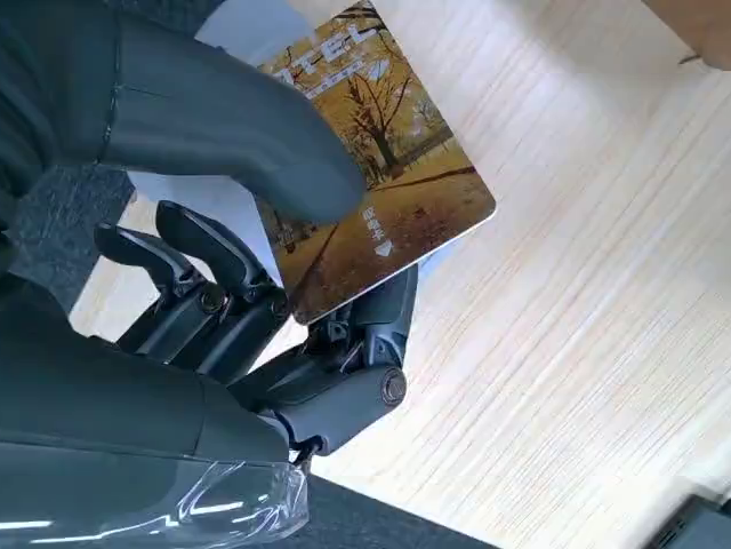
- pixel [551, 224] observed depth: 0.242 m
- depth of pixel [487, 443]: 0.287 m
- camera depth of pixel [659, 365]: 0.290 m
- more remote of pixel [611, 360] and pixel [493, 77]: Pixel [611, 360]
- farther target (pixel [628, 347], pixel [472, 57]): Pixel [628, 347]
